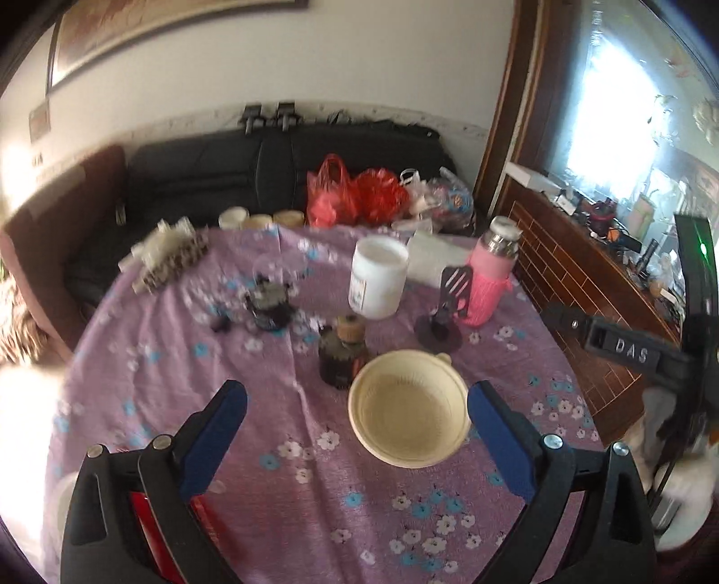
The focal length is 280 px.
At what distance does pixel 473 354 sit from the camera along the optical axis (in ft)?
1.343

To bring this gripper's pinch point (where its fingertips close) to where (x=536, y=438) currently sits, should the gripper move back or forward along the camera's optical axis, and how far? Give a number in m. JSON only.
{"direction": "back", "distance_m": 0.063}

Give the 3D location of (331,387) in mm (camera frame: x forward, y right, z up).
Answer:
(345, -33, -108)

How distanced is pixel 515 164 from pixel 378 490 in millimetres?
1437

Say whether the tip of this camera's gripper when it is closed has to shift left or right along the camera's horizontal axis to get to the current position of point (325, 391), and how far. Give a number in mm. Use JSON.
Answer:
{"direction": "left", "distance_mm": 40}

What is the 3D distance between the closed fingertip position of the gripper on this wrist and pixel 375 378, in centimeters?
20.8

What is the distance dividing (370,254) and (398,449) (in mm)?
265

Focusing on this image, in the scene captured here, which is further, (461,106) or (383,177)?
(461,106)

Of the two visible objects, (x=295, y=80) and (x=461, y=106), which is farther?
(x=461, y=106)

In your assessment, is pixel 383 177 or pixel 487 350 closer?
pixel 487 350

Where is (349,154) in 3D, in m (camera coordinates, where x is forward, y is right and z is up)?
(1.214, -0.038, 0.727)

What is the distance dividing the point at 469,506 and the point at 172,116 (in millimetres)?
1947

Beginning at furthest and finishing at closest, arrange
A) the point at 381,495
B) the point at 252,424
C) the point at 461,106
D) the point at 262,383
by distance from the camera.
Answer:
the point at 461,106 → the point at 262,383 → the point at 252,424 → the point at 381,495

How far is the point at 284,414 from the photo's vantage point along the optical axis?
31.0 centimetres

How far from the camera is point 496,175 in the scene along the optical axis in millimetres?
1352

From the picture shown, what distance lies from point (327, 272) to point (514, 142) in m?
1.343

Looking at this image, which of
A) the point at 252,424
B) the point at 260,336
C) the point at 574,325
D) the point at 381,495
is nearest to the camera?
the point at 574,325

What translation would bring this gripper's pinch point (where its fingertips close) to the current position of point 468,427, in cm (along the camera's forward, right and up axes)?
(14.1, 12.5, -10.5)

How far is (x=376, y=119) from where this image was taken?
1.325 m

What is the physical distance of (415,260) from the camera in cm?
53.3

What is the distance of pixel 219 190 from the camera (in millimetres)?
1175

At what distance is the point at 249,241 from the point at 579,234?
1.079 metres

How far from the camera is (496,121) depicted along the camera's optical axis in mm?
1152

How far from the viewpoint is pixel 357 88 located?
1.182 meters

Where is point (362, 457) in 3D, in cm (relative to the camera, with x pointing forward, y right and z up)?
(28.3, 0.6, -17.7)

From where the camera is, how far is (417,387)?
35.2 cm

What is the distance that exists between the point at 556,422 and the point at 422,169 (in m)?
1.304
